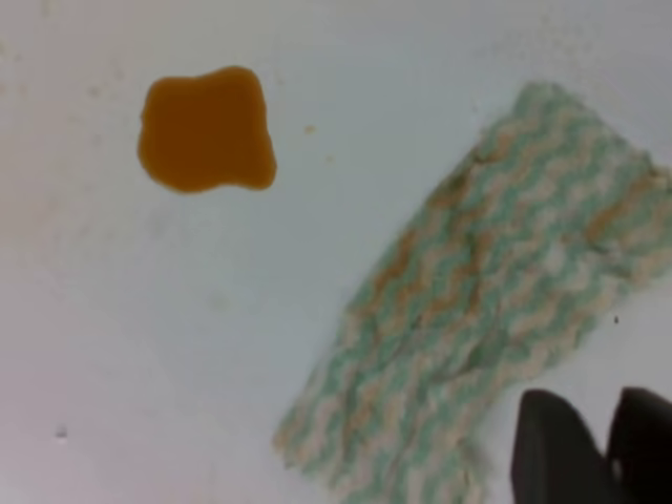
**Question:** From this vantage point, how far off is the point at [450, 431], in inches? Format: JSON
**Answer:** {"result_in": 10}

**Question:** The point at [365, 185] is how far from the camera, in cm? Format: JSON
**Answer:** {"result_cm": 30}

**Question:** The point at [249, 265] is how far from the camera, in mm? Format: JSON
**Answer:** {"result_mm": 296}

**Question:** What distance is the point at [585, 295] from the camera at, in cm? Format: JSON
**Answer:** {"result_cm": 27}

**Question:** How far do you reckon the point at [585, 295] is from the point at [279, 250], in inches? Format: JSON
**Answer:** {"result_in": 5}

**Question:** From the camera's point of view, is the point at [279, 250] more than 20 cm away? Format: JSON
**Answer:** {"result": true}

